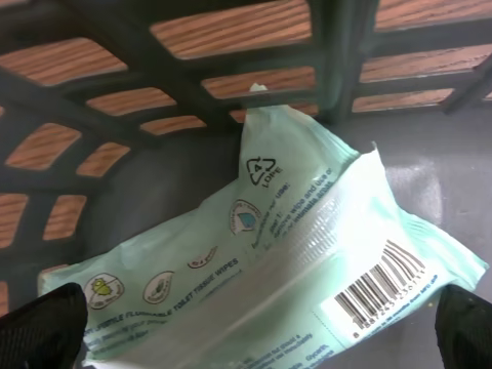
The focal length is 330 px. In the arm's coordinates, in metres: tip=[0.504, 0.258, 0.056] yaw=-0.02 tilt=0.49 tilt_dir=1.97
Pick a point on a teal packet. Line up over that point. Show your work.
Teal packet: at (340, 261)
Spot straight below the gripper: (252, 303)
Offset right in the image ≈ 0.025 m
Offset up in the image ≈ 0.014 m
Image right, in the arm's axes = (cos(yaw), sin(yaw)) = (cos(-0.02), sin(-0.02)) = (1.000, -0.020)
Image up, in the arm's axes = (-sin(yaw), cos(yaw)) = (0.020, 1.000)
Move = offset right * image right + offset up * image up = 0.025 * (1.000, -0.020) + 0.014 * (0.020, 1.000) = (0.025, 0.013) m
New position = tip + move = (0.504, 0.258) + (0.025, 0.013) = (0.529, 0.271) m
Length of the move = sqrt(0.025^2 + 0.013^2) = 0.028 m
Lined up to begin with (within 0.02 m)? 0.028 >= 0.02, so no
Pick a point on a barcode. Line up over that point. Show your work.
Barcode: at (368, 298)
Spot straight below the gripper: (252, 303)
Offset right in the image ≈ 0.032 m
Offset up in the image ≈ 0.005 m
Image right, in the arm's axes = (cos(yaw), sin(yaw)) = (cos(-0.02), sin(-0.02)) = (1.000, -0.020)
Image up, in the arm's axes = (-sin(yaw), cos(yaw)) = (0.020, 1.000)
Move = offset right * image right + offset up * image up = 0.032 * (1.000, -0.020) + 0.005 * (0.020, 1.000) = (0.032, 0.004) m
New position = tip + move = (0.504, 0.258) + (0.032, 0.004) = (0.536, 0.262) m
Length of the move = sqrt(0.032^2 + 0.004^2) = 0.032 m
Lined up to begin with (within 0.02 m)? 0.032 >= 0.02, so no
